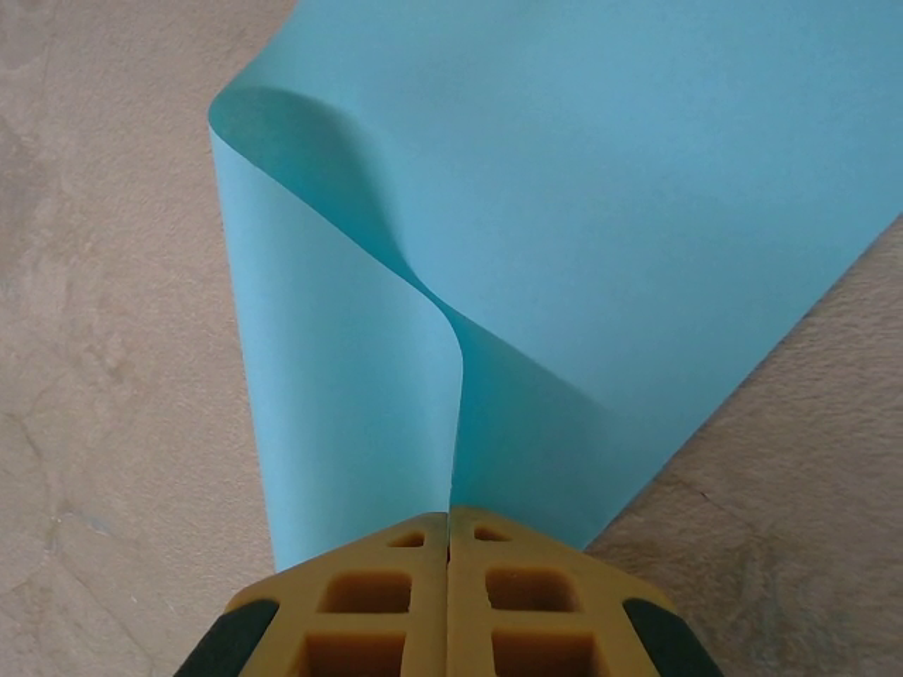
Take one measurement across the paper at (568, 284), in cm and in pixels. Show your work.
Real span ≈ 10.1 cm
Opposite edges: (234, 284), (831, 284)
Span in pixels = 831 - 234 = 597 px
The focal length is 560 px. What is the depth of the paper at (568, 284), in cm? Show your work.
Distance = focal length * real span / span in pixels = 560 * 10.1 / 597 = 9.5 cm
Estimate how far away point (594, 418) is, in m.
0.08
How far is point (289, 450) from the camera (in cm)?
10.7
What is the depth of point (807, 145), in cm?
7.1
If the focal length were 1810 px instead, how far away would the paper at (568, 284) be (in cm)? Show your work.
Distance = focal length * real span / span in pixels = 1810 * 10.1 / 597 = 30.6 cm
